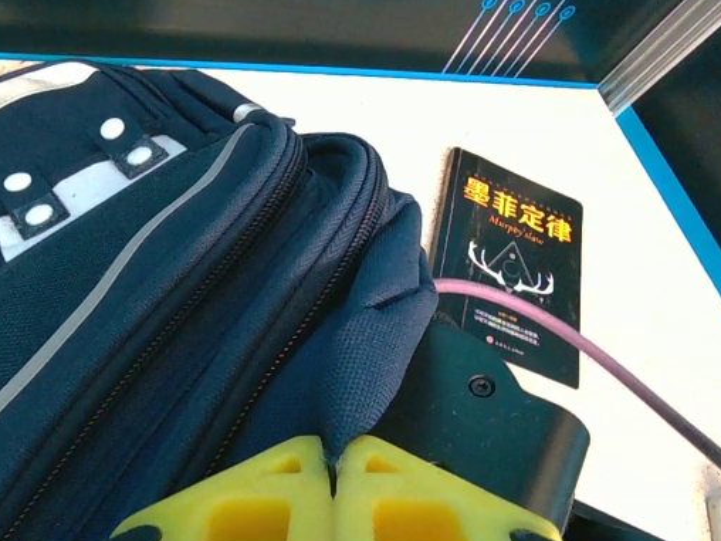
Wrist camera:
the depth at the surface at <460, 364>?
14.1cm or so.
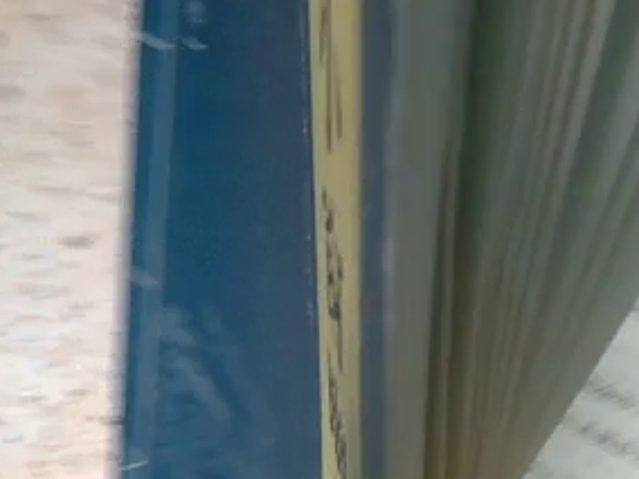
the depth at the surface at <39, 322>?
22.4cm or so.
